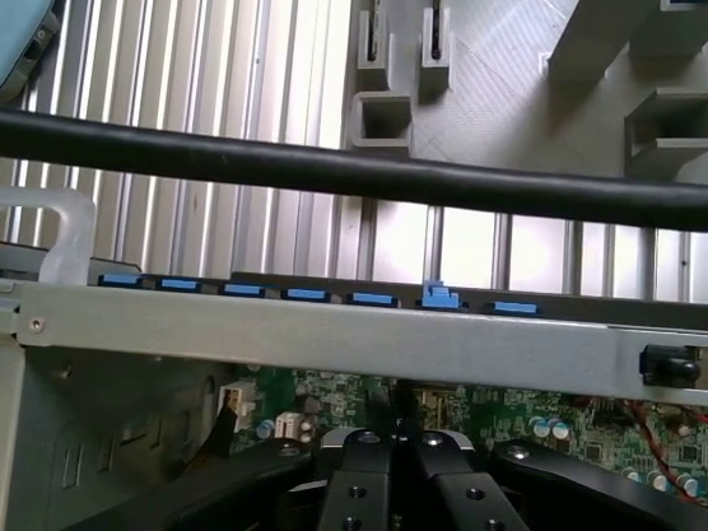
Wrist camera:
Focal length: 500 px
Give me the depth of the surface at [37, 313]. 0.135 m
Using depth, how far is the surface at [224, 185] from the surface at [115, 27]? 0.137 m
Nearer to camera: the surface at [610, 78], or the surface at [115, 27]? the surface at [610, 78]
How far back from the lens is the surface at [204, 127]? 0.318 m
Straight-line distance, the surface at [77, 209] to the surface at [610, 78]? 0.282 m
